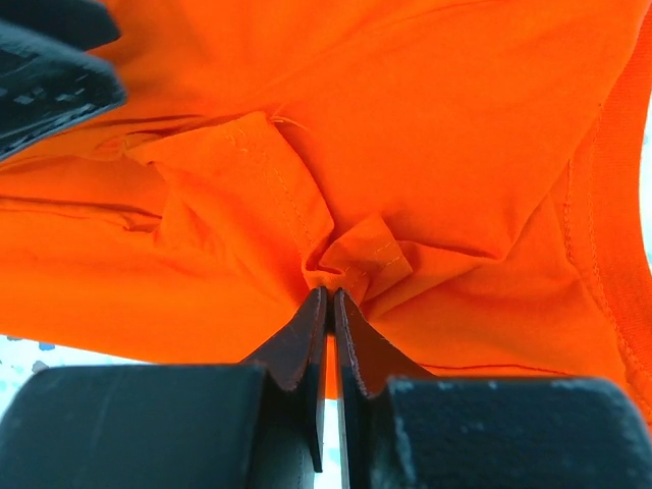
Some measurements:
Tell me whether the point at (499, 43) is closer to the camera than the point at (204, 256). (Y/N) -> Y.
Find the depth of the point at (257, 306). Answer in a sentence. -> I'd say 20.4cm.
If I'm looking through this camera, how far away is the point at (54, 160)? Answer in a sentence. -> I'd estimate 23.0cm.
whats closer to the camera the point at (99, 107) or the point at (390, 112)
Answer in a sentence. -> The point at (99, 107) is in front.
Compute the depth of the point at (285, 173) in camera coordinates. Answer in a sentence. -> It's about 17.1cm away.
